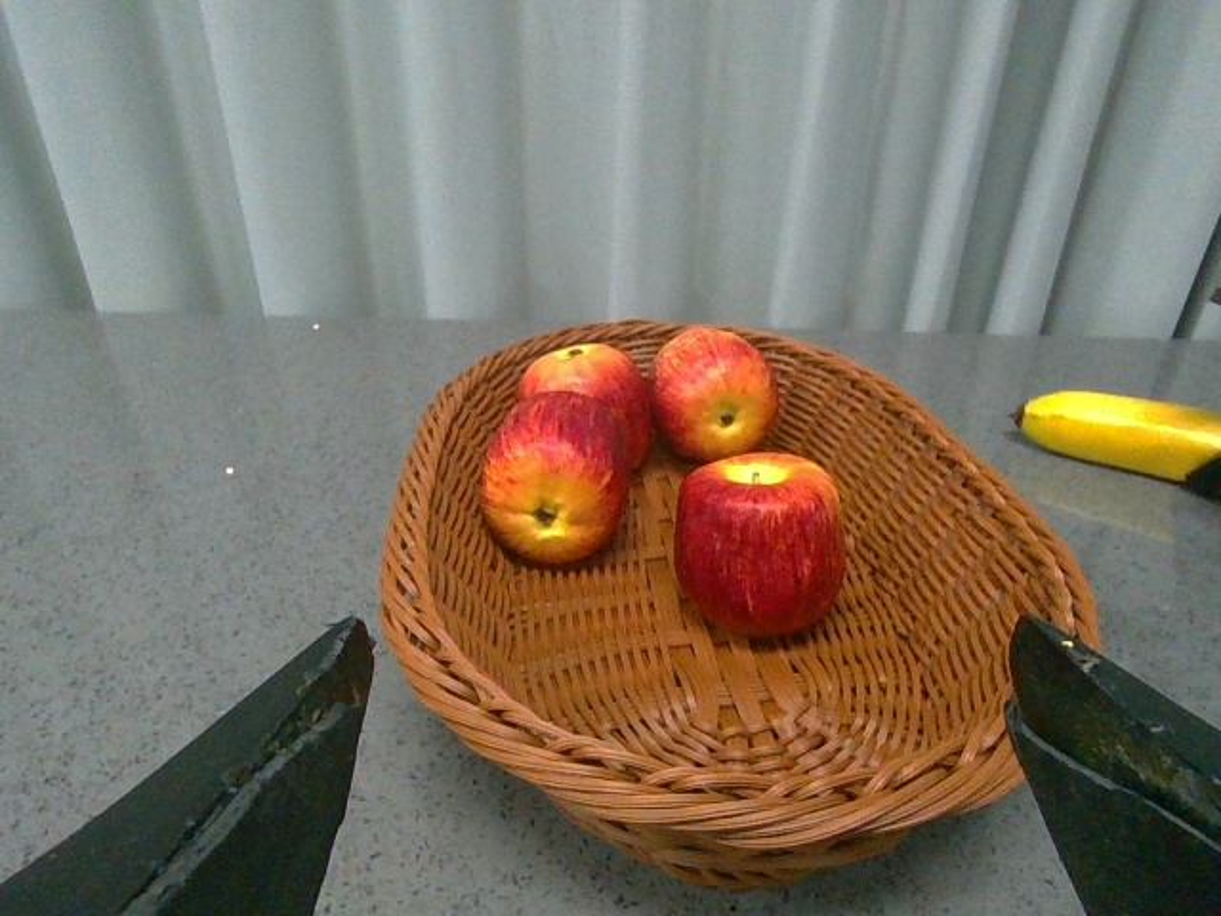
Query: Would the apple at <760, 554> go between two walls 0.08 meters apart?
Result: Yep.
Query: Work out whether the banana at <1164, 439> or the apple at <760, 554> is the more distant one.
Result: The banana.
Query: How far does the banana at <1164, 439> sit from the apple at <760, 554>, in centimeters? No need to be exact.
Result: 33 centimeters.
